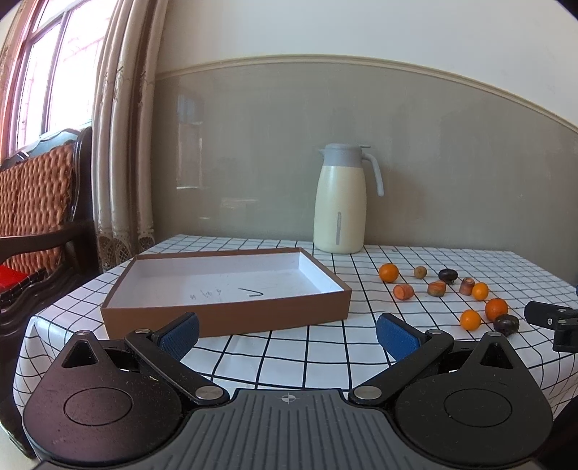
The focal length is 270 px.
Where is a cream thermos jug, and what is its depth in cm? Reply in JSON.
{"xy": [342, 198], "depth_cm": 64.1}
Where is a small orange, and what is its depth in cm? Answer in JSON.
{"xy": [388, 271], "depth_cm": 50.0}
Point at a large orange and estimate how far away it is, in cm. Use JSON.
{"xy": [496, 307], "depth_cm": 33.1}
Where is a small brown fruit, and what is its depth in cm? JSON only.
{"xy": [436, 289], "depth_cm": 43.6}
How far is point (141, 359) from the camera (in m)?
0.073
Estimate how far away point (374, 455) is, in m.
0.040
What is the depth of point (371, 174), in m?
0.738
